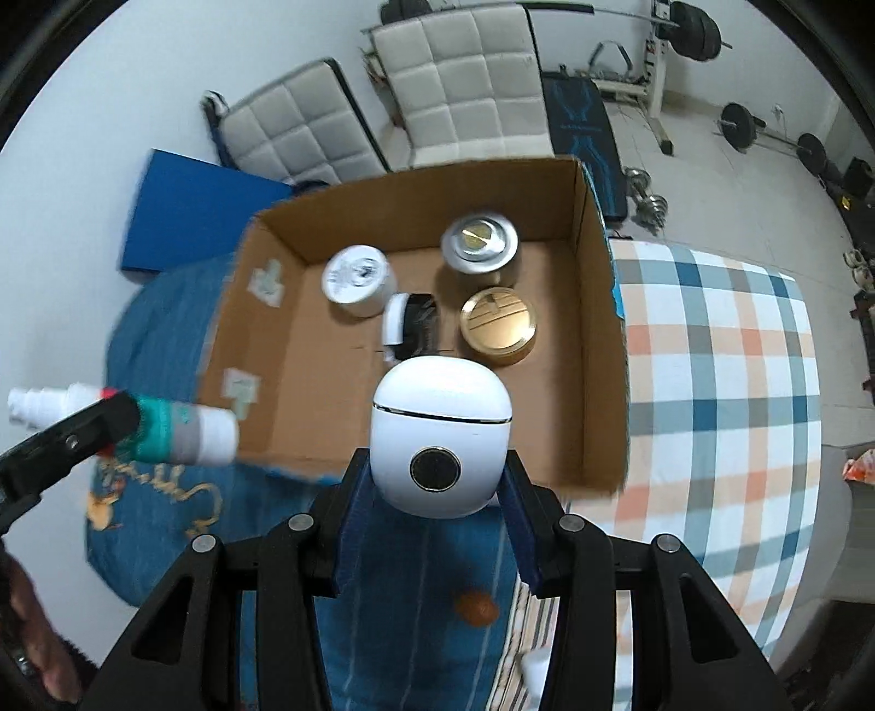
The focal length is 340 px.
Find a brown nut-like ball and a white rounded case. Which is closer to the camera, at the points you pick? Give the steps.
Brown nut-like ball: pixel (477, 607), depth ≈ 22.1 cm
White rounded case: pixel (440, 437), depth ≈ 9.7 cm
Comparison: 9.7 < 22.1
Closer to the camera: white rounded case
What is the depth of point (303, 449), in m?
0.318
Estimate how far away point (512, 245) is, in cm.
26.8
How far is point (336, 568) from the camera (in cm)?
6.1
